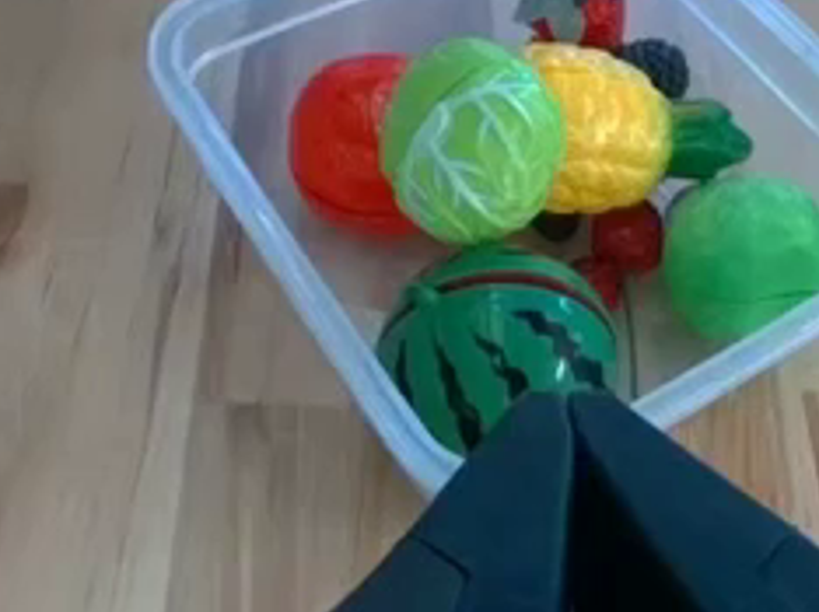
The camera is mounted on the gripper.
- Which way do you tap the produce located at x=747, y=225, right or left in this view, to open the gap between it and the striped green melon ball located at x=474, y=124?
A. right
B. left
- A.
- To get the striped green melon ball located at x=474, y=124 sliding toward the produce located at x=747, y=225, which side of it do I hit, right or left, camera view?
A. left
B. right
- A.
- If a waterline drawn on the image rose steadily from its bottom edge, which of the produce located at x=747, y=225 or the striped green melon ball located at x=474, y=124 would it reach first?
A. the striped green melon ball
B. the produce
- B.
